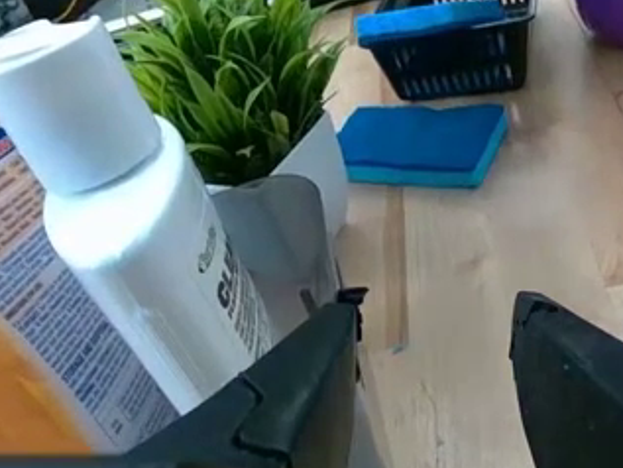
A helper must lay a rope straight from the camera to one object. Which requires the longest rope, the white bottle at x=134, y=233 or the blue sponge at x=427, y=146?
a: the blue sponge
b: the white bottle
a
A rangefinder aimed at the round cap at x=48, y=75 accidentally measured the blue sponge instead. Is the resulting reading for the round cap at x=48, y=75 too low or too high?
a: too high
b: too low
a
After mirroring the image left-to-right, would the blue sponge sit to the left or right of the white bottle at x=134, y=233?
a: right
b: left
b
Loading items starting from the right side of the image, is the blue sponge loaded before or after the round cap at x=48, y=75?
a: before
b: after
a
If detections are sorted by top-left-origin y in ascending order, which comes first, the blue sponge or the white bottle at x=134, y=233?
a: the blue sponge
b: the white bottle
a
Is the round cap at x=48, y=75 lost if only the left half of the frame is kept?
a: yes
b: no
b
